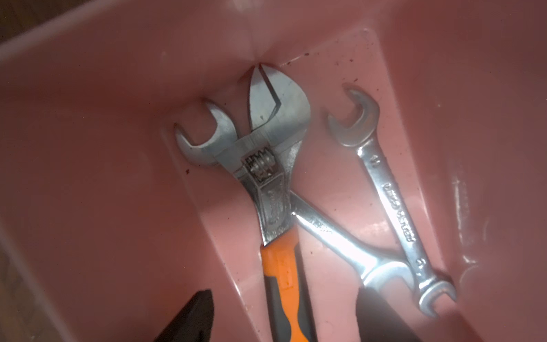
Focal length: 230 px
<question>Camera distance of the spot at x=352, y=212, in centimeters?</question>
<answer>14.7 centimeters</answer>
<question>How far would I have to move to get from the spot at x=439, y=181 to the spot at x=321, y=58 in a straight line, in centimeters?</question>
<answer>9.7 centimeters</answer>
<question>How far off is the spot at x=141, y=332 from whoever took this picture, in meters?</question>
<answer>0.092 meters</answer>
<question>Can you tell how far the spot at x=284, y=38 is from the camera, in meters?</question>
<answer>0.105 meters</answer>
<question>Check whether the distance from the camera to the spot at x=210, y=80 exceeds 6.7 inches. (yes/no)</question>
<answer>No</answer>
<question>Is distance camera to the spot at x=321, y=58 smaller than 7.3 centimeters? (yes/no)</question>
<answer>No</answer>
